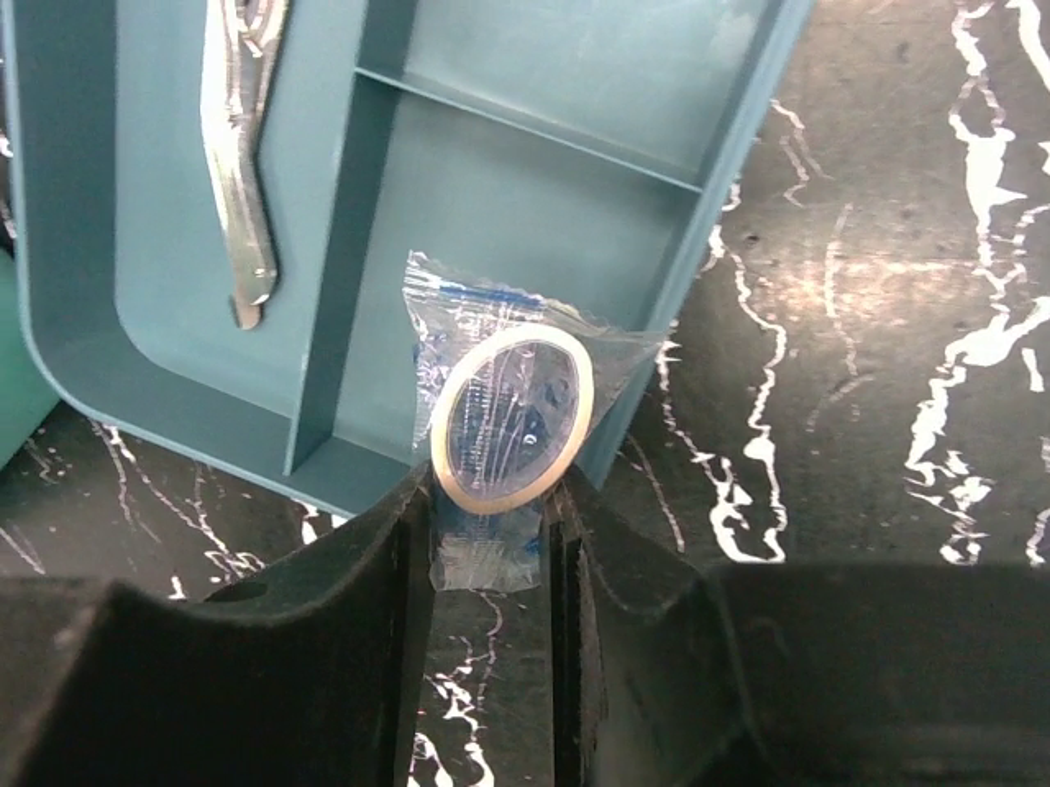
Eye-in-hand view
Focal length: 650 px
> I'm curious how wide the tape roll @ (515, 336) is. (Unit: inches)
I'd put it at 1.2in.
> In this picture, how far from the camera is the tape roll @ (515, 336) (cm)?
I'd say 12.6cm.
